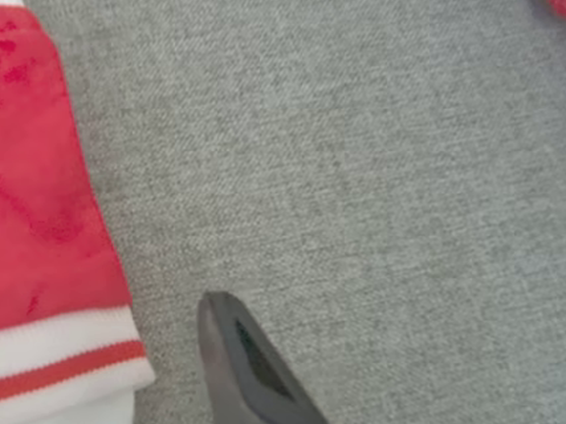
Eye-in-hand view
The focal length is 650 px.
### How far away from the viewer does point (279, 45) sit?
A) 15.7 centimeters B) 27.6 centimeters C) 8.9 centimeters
A

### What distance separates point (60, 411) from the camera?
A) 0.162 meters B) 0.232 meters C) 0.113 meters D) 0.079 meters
C

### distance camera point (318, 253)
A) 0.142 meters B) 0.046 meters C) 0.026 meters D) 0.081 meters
A

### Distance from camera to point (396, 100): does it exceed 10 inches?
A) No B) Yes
A

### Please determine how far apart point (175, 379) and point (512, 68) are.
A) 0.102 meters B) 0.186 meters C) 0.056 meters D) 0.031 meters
A

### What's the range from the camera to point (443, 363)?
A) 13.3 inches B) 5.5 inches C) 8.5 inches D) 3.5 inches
B

